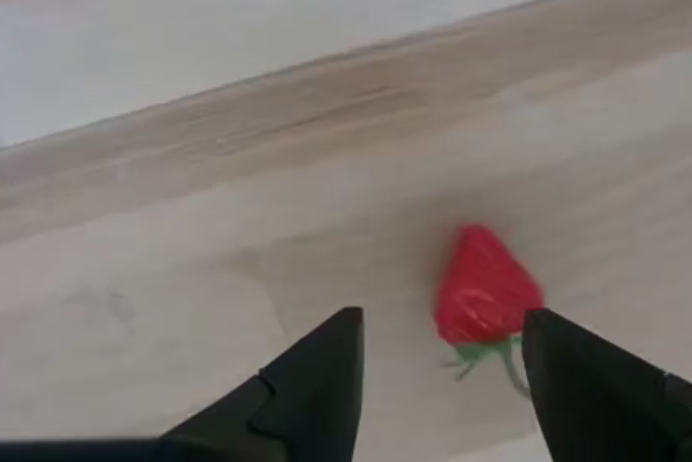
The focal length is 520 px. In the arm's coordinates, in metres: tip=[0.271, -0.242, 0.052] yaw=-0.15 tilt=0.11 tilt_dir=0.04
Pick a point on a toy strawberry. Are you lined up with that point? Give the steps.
Toy strawberry: pixel (484, 291)
Spot straight below the gripper: (412, 244)
Error right in the picture ≈ 0.019 m
Error up in the picture ≈ -0.009 m
Picture right, in the arm's axes = (cos(yaw), sin(yaw)) = (cos(-0.15), sin(-0.15)) = (0.989, -0.149)
Picture up, in the arm's axes = (-sin(yaw), cos(yaw)) = (0.149, 0.989)
Move = error right × picture right + error up × picture up = 0.019 × (0.989, -0.149) + (-0.009) × (0.149, 0.989) = (0.017, -0.012) m
Target = tip + move = (0.271, -0.242) + (0.017, -0.012) = (0.288, -0.254) m
Distance to move = √(0.017² + (-0.012)²) = 0.021 m
Lined up (within 0.02 m)? 0.021 ≥ 0.02, so no
